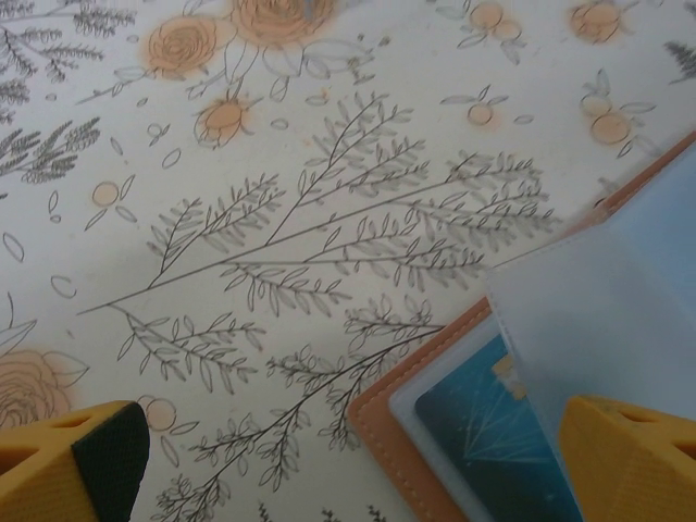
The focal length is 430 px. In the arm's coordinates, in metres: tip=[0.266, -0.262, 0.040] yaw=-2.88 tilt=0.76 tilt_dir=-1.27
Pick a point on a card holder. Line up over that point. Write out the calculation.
Card holder: at (375, 419)
Going straight down, the gripper lands at: (356, 415)
Gap right in the image ~ 0.005 m
Gap up in the image ~ 0.000 m
Image right, in the arm's axes = (cos(yaw), sin(yaw)) = (cos(-2.88), sin(-2.88)) = (-0.966, -0.259)
Image up, in the arm's axes = (-sin(yaw), cos(yaw)) = (0.259, -0.966)
Move = gap right * image right + gap up * image up = 0.005 * (-0.966, -0.259) + 0.000 * (0.259, -0.966) = (-0.005, -0.001) m
Goal = tip + move = (0.266, -0.262) + (-0.005, -0.001) = (0.261, -0.263) m
Distance to move = sqrt((-0.005)**2 + (-0.001)**2) = 0.005 m
Lined up already (within 0.02 m)? 0.005 < 0.02, so yes
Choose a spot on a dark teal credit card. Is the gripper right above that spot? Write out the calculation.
Dark teal credit card: at (479, 446)
Going straight down, the gripper lands at: (356, 415)
Gap right in the image ~ 0.031 m
Gap up in the image ~ -0.007 m
Image right, in the arm's axes = (cos(yaw), sin(yaw)) = (cos(-2.88), sin(-2.88)) = (-0.966, -0.259)
Image up, in the arm's axes = (-sin(yaw), cos(yaw)) = (0.259, -0.966)
Move = gap right * image right + gap up * image up = 0.031 * (-0.966, -0.259) + (-0.007) * (0.259, -0.966) = (-0.032, -0.001) m
Goal = tip + move = (0.266, -0.262) + (-0.032, -0.001) = (0.234, -0.263) m
Distance to move = sqrt((-0.032)**2 + (-0.001)**2) = 0.032 m
Lined up (within 0.02 m)? 0.032 >= 0.02, so no
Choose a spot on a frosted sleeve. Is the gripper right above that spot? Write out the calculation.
Frosted sleeve: at (587, 315)
Going straight down, the gripper lands at: (356, 415)
Gap right in the image ~ 0.062 m
Gap up in the image ~ 0.025 m
Image right, in the arm's axes = (cos(yaw), sin(yaw)) = (cos(-2.88), sin(-2.88)) = (-0.966, -0.259)
Image up, in the arm's axes = (-sin(yaw), cos(yaw)) = (0.259, -0.966)
Move = gap right * image right + gap up * image up = 0.062 * (-0.966, -0.259) + 0.025 * (0.259, -0.966) = (-0.053, -0.040) m
Goal = tip + move = (0.266, -0.262) + (-0.053, -0.040) = (0.213, -0.302) m
Distance to move = sqrt((-0.053)**2 + (-0.040)**2) = 0.066 m
Lined up (within 0.02 m)? 0.066 >= 0.02, so no
